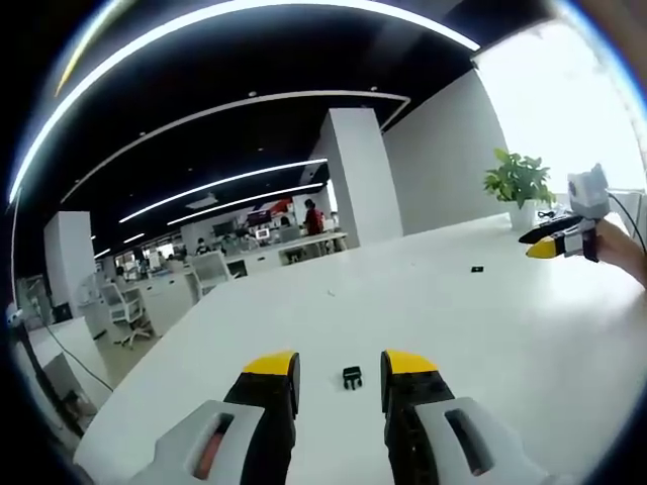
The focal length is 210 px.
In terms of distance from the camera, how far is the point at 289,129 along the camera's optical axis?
130.39 inches

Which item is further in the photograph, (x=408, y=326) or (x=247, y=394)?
(x=408, y=326)

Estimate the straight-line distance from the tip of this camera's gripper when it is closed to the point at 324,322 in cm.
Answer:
22.9

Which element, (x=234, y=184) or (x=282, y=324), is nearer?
(x=282, y=324)

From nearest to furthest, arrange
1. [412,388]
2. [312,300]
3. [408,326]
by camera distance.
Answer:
[412,388]
[408,326]
[312,300]

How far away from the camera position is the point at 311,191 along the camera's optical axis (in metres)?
5.435

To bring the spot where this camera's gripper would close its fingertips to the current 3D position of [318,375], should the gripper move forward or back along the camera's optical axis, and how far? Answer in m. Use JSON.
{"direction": "forward", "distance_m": 0.093}

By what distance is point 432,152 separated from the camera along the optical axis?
292.7 cm

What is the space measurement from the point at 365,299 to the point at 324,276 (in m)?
0.244

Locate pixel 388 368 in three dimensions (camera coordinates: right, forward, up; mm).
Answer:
(24, 81, -49)

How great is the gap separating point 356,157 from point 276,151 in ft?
6.313

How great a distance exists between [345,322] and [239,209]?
535.3cm

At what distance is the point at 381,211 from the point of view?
3161mm

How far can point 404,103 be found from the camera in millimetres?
2791

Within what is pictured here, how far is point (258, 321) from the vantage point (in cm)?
38.6

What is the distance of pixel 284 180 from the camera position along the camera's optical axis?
16.849ft

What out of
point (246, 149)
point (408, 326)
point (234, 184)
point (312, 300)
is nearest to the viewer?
point (408, 326)

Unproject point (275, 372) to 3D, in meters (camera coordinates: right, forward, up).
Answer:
(-0.026, 0.084, -0.053)

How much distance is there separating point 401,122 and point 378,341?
423.1 cm

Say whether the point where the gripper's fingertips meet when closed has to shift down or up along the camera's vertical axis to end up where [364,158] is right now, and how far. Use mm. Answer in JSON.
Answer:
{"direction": "up", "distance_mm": 1529}

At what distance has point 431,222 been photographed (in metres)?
3.453

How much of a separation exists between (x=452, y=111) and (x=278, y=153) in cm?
340.2

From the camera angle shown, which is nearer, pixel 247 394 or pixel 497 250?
pixel 247 394

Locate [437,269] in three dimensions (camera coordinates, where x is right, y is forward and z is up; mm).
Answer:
(256, 484, -35)

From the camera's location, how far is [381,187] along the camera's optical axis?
3.129 m

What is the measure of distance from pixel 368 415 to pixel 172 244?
241.69 inches

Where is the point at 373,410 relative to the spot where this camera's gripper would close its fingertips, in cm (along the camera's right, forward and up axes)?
(3.9, 3.1, -9.1)
